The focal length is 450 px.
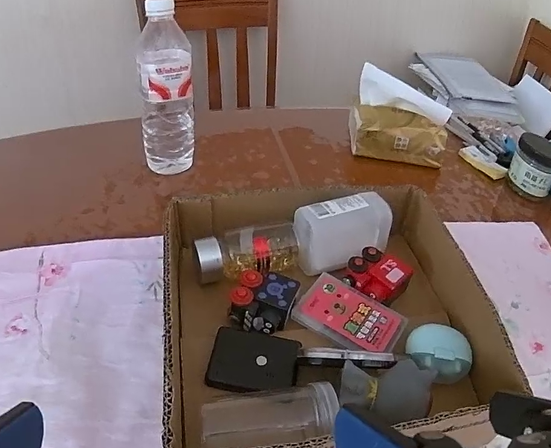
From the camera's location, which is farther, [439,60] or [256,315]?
[439,60]

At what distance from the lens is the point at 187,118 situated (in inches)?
20.87

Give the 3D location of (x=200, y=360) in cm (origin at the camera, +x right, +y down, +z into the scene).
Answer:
(-5.7, 10.6, 33.6)

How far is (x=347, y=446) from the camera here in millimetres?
123

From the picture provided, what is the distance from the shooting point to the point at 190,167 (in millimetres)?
573

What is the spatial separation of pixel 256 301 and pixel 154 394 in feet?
0.358

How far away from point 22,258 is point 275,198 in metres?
0.269

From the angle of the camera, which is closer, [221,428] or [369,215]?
[221,428]

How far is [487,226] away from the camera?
1.736 ft

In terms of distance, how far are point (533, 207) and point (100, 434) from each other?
24.26 inches

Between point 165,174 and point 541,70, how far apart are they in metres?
1.360

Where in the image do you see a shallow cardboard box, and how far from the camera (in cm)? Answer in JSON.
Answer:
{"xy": [172, 317], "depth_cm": 30.5}

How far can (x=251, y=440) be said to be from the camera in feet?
0.812

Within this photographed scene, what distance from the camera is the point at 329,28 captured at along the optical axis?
128.9 cm

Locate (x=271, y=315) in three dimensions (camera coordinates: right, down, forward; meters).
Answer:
(-0.003, 0.071, 0.350)

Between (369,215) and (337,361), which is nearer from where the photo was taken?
(337,361)

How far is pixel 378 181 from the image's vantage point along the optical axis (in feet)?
1.907

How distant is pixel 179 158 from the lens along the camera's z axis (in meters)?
0.551
